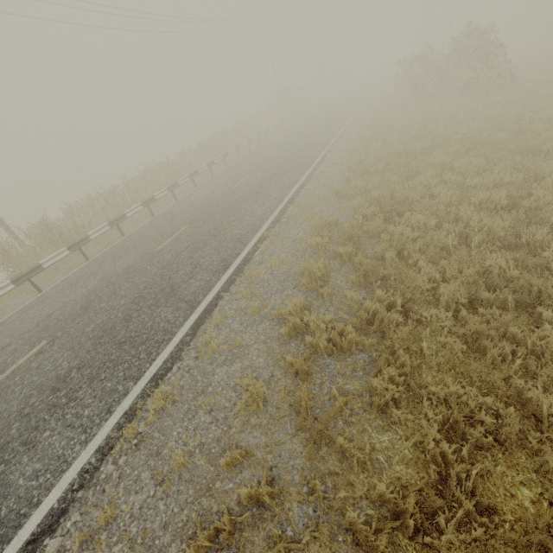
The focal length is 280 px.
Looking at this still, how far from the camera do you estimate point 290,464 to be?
10.9 ft

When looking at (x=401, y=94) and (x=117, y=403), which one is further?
(x=401, y=94)

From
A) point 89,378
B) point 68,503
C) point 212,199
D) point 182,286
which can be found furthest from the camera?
point 212,199

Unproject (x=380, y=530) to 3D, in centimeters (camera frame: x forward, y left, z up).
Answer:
(267, -101, -245)

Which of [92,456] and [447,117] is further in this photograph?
[447,117]

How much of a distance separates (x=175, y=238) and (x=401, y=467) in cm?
919

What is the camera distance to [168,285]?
7324 millimetres

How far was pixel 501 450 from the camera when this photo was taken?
9.99ft

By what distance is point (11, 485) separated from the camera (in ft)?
12.7

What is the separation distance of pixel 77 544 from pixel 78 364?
3249 mm

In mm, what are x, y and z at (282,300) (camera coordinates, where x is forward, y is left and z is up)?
(5910, -139, -508)

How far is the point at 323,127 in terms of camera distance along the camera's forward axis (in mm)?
21453

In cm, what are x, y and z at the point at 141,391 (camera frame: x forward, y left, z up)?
(471, 230, -197)

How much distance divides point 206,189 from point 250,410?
13623 millimetres

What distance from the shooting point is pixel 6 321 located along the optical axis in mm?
8375

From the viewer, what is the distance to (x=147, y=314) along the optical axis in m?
6.46

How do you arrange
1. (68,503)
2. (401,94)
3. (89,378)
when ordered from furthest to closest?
(401,94) > (89,378) > (68,503)

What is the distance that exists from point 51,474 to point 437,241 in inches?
303

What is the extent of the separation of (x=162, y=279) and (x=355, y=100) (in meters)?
32.3

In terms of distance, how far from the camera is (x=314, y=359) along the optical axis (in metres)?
4.46

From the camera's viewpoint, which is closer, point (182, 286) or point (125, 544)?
point (125, 544)
